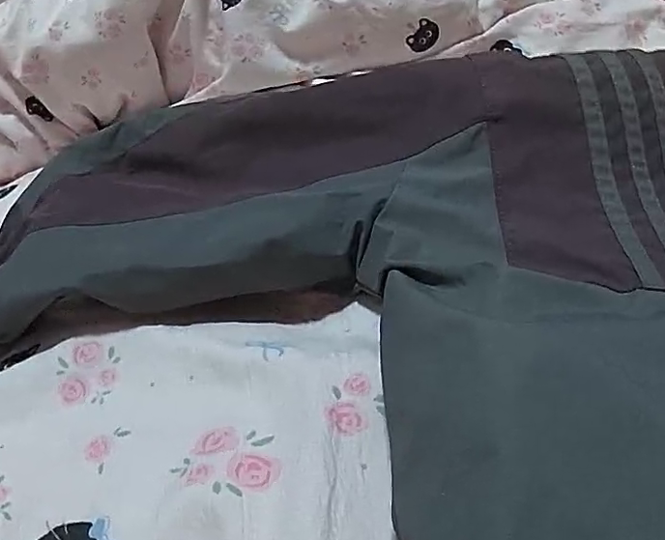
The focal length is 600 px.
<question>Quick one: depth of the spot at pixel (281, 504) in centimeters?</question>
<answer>About 14.5 cm.</answer>
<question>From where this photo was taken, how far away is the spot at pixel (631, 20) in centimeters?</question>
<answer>It's 47.7 cm away.</answer>
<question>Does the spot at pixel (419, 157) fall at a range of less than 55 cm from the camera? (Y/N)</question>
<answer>Y.</answer>
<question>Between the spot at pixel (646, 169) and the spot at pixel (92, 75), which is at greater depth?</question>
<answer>Looks like the spot at pixel (92, 75).</answer>
